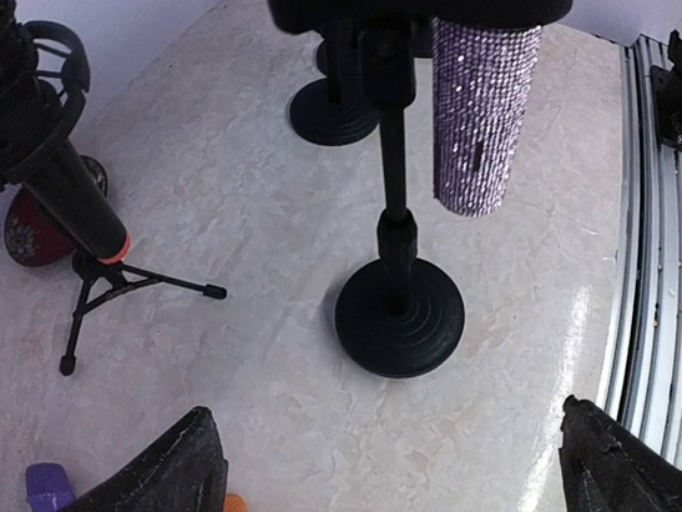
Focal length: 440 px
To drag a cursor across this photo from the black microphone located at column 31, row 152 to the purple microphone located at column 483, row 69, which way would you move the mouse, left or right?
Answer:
right
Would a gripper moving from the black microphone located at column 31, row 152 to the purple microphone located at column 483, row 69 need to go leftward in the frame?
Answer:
no
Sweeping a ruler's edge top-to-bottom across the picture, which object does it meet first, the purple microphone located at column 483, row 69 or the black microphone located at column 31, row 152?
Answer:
the purple microphone
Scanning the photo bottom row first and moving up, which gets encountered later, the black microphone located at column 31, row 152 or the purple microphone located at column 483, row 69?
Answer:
the purple microphone
